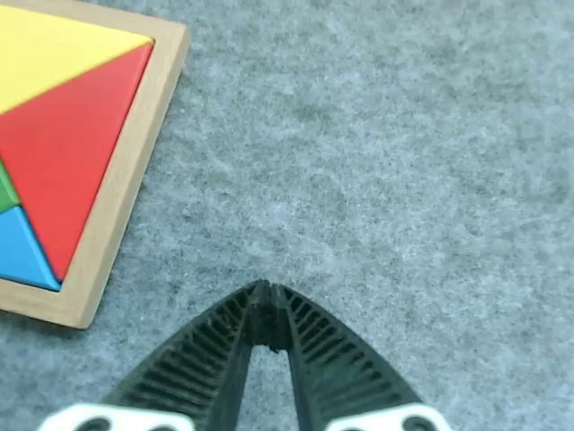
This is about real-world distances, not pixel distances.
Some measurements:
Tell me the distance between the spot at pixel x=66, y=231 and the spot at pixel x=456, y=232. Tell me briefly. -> Approximately 0.140 metres.
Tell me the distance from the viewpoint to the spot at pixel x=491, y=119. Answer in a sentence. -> Its depth is about 0.164 metres.
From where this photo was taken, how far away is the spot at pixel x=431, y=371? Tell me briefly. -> 0.141 metres.
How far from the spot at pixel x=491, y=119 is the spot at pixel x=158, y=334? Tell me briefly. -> Just about 0.152 metres.
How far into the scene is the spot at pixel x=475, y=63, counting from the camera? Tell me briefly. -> Roughly 0.170 metres.
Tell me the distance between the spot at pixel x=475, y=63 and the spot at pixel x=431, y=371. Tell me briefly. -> Looks like 0.124 metres.
